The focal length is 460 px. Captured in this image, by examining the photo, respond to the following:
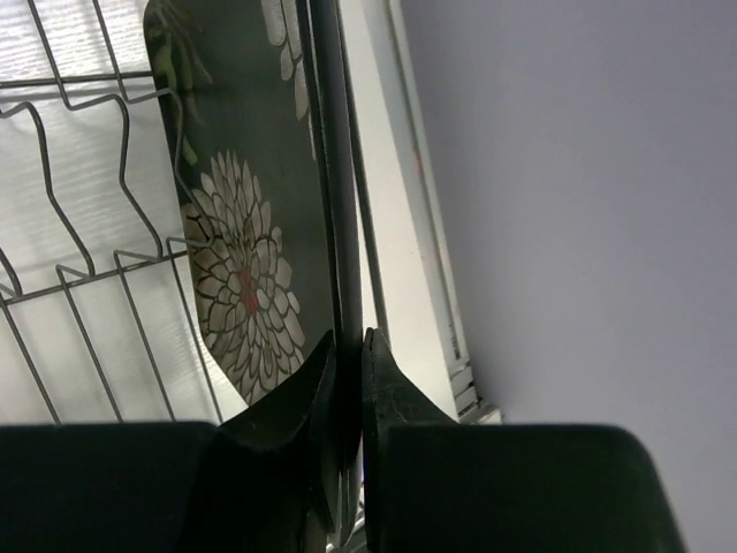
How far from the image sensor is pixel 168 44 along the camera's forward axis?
0.20 metres

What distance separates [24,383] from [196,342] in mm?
104

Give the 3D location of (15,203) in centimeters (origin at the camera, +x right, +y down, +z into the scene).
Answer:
(-20.4, -4.4, 25.8)

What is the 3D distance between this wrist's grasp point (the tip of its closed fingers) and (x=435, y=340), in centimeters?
33.6

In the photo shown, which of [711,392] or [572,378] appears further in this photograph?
[572,378]

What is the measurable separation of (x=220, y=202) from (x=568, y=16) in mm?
254

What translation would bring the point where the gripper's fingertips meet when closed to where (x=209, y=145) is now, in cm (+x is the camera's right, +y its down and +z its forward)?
(-6.7, -7.9, 5.2)

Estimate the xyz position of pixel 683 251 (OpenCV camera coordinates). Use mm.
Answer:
(207, -19, 297)

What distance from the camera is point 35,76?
0.823 feet

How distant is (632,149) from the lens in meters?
0.30

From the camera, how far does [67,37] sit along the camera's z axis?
0.26 meters

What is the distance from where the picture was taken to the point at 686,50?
251 millimetres

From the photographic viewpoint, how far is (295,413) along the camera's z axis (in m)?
0.08

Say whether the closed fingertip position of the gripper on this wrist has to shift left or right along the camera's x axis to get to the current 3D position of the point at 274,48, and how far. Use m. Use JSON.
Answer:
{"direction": "left", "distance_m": 0.022}

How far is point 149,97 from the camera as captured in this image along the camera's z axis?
0.916ft

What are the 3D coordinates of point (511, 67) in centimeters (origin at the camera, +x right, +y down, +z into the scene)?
(10.6, -16.0, 34.0)

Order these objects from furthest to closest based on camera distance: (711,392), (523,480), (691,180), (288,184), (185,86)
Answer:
(711,392) > (691,180) > (185,86) > (288,184) > (523,480)

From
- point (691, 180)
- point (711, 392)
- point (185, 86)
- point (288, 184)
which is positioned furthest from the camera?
point (711, 392)

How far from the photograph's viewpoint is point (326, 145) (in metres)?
0.10

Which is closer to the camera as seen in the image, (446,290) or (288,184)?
(288,184)

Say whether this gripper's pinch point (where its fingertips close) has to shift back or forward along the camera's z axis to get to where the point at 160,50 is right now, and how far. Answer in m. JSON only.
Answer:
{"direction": "forward", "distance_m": 0.067}

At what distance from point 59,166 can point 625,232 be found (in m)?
0.37

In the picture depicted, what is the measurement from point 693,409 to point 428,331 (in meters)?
0.23

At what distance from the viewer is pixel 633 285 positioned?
0.34 m

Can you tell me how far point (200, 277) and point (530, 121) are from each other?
0.872 ft

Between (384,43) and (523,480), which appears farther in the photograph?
(384,43)

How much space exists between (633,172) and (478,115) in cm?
13.5
